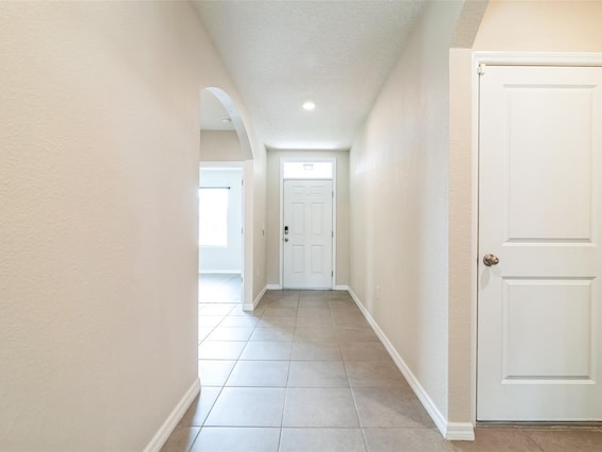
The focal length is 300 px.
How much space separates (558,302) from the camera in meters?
1.61

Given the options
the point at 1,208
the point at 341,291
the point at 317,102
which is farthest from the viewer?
the point at 341,291

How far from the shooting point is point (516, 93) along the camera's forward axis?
1606 millimetres

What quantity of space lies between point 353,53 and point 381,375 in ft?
8.10

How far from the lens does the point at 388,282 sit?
8.72 ft

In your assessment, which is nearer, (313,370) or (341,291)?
(313,370)

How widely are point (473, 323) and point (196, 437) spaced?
1.58 metres

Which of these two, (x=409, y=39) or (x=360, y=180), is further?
(x=360, y=180)

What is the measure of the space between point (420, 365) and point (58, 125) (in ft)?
7.08

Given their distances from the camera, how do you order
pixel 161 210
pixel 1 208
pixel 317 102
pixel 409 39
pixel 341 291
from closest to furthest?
1. pixel 1 208
2. pixel 161 210
3. pixel 409 39
4. pixel 317 102
5. pixel 341 291

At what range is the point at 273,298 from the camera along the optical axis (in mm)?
4571

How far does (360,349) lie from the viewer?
2668 mm

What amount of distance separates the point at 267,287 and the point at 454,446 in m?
3.99

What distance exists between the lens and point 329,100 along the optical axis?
3.14m

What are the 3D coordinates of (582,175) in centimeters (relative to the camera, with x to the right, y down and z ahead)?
(155, -28, 160)

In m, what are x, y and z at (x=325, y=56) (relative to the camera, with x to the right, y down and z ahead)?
(0.20, -1.34, 2.34)

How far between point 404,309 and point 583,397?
1042mm

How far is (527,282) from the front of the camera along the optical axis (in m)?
1.61

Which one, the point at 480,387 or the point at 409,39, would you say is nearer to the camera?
the point at 480,387

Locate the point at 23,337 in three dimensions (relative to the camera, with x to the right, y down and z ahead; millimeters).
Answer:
(-704, 284, 764)

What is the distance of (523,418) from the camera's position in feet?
5.25

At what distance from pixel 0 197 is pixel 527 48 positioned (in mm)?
2340

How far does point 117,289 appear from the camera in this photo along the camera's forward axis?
1.13 meters
